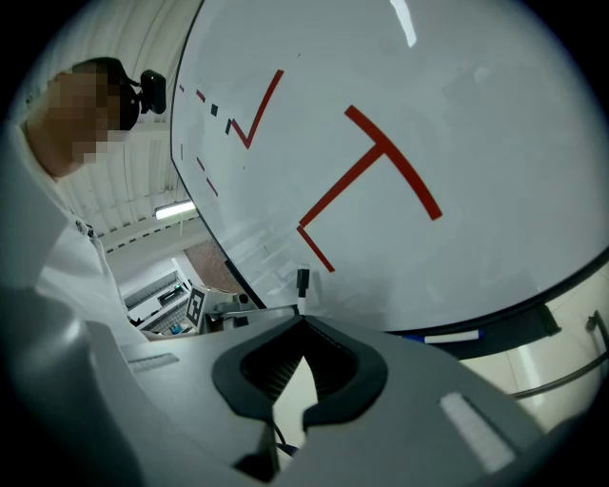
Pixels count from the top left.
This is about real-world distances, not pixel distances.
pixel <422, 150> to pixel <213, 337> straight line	18.8 cm
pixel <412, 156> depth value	8.9 cm
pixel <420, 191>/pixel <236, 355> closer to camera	pixel <236, 355>
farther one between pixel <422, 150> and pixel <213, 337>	pixel <422, 150>
